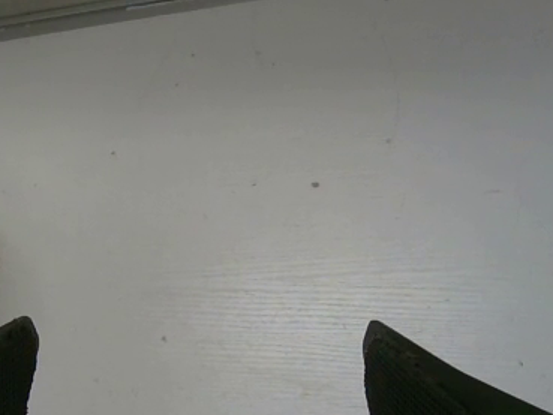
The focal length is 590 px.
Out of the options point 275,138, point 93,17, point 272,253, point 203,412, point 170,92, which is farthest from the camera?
point 93,17

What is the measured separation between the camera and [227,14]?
2.059 ft

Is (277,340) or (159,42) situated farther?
(159,42)

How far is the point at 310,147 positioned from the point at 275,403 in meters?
0.228

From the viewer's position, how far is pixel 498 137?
511 millimetres

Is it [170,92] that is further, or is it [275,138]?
[170,92]

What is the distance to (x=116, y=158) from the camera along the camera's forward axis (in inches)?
22.80

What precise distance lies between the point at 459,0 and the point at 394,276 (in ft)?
0.897

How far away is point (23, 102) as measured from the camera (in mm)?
636

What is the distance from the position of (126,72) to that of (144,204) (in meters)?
0.160

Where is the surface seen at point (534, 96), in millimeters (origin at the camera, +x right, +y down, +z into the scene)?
(213, -91, 520)

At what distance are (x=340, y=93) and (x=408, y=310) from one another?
213 mm

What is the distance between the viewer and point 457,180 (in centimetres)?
50.1

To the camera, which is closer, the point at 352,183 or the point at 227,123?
the point at 352,183

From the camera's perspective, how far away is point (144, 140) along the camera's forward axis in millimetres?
581

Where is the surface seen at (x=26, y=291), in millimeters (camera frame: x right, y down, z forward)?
(-238, 79, 535)

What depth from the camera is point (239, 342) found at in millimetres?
475

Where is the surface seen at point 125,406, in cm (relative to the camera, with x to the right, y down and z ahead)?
(-12.7, 16.7, 46.9)

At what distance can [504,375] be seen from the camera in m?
0.429

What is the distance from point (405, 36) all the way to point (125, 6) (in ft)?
1.012

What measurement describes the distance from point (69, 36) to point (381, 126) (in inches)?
14.53

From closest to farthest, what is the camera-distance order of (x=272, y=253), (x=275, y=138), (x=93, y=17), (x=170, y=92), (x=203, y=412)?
(x=203, y=412) < (x=272, y=253) < (x=275, y=138) < (x=170, y=92) < (x=93, y=17)

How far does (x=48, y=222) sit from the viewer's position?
563 mm
